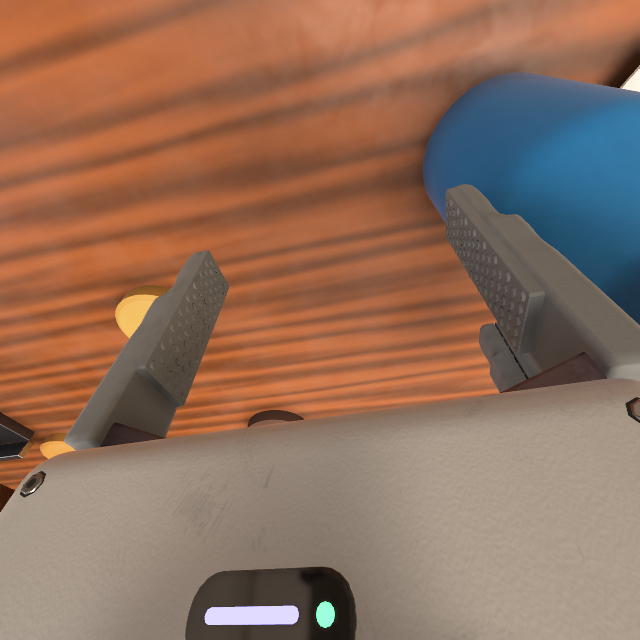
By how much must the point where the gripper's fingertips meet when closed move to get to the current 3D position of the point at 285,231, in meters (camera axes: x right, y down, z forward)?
(-0.033, -0.043, 0.133)

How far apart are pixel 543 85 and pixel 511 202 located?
0.254ft

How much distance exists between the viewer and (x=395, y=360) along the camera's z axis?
0.387 meters

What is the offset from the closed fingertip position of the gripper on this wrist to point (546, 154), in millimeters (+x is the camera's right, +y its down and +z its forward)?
(85, -30, -21)

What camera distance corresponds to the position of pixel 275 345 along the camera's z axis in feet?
1.222

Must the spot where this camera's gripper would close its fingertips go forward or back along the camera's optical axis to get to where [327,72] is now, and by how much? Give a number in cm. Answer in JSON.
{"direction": "forward", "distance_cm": 5.9}

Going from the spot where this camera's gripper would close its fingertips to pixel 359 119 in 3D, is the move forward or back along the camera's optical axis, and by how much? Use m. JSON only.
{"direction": "forward", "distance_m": 0.076}

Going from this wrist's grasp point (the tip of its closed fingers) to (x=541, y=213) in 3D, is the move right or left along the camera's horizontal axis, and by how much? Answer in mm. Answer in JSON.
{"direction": "right", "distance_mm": 84}

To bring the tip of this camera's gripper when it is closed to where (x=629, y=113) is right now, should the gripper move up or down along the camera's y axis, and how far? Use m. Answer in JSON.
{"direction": "up", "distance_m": 0.039}

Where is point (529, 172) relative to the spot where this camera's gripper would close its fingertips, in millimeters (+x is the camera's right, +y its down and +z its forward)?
(81, -24, -17)

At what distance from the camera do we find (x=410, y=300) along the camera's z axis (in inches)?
12.77

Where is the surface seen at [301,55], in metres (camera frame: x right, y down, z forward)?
(-0.012, -0.165, 0.196)

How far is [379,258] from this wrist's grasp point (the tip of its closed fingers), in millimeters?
160

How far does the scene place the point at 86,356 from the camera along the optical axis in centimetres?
39.1

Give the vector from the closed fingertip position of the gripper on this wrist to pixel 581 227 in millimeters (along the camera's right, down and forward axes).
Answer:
(91, 2, -31)

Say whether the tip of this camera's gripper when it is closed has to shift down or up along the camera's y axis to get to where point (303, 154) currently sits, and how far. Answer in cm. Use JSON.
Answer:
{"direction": "up", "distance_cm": 8.9}

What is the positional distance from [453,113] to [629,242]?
0.473 ft

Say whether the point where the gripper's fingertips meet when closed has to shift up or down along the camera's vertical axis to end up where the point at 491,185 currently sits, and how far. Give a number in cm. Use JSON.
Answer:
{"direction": "up", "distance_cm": 2.5}

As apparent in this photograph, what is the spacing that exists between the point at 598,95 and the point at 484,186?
0.049 meters

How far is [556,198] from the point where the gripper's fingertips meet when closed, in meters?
0.090
